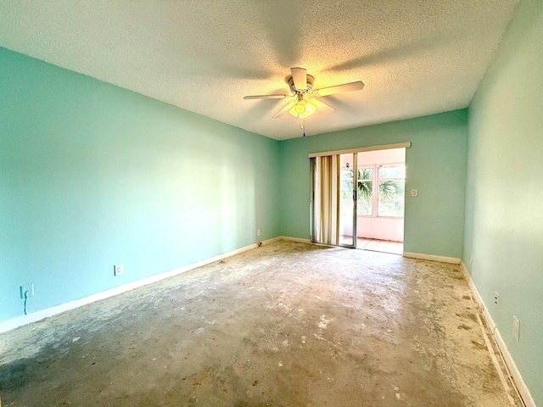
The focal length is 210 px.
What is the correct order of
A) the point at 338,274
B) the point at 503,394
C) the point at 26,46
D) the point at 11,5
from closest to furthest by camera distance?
the point at 503,394, the point at 11,5, the point at 26,46, the point at 338,274

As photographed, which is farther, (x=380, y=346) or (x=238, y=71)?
(x=238, y=71)

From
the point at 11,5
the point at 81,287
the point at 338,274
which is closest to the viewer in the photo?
the point at 11,5

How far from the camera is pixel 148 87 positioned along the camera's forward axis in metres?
2.58

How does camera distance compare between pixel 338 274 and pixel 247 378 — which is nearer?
pixel 247 378

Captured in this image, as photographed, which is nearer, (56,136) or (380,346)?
(380,346)

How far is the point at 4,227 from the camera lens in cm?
184

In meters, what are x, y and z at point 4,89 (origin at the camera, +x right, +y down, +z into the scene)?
(-2.30, -0.98, 1.84)

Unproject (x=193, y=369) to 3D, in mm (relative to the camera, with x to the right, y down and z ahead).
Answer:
(-527, 1114, 1439)

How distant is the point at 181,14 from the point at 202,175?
7.39 feet

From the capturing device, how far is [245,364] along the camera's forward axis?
4.82 ft

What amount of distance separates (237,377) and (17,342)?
6.06ft

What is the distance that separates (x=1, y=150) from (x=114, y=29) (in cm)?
143

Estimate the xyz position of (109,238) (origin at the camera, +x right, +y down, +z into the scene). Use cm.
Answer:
(-188, 41, 248)

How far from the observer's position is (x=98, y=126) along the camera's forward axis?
2393mm

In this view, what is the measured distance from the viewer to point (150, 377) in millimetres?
1374

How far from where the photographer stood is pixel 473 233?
2631 millimetres

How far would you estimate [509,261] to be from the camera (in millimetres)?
1514

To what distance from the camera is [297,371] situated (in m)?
1.40

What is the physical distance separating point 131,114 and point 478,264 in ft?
14.4

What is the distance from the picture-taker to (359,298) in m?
2.35

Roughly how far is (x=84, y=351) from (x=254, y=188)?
3489 mm

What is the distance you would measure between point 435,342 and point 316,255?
2393mm
